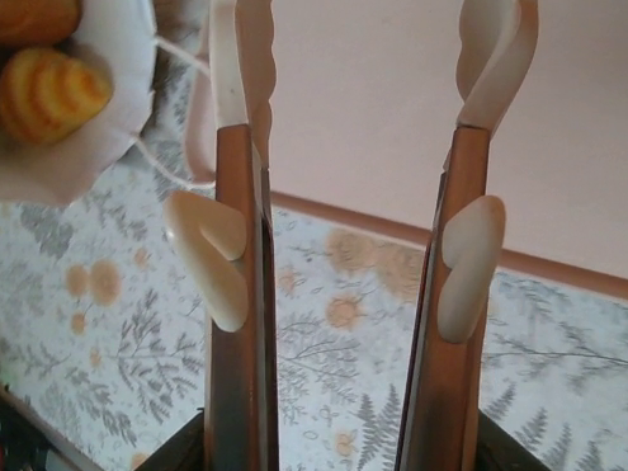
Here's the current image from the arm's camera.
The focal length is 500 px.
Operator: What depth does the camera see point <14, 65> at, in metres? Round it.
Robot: 0.41 m.
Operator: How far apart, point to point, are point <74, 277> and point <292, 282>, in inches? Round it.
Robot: 9 in.
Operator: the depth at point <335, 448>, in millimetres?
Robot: 296 mm.
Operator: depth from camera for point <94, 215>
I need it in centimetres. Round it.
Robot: 43 cm.
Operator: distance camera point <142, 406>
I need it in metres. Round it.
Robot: 0.39 m.
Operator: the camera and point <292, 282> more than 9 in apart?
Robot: Yes.
